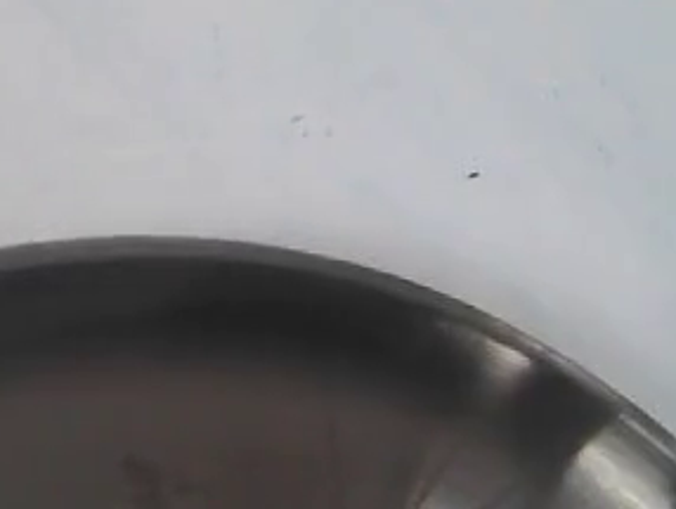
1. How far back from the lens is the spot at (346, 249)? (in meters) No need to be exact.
0.20 m.
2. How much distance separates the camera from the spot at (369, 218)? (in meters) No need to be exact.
0.21 m.
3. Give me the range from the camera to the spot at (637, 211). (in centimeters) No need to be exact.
25 cm.
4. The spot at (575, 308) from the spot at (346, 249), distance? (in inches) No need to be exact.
2 in.
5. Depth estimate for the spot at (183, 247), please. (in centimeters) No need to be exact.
18 cm.
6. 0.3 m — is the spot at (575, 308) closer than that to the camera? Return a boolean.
True
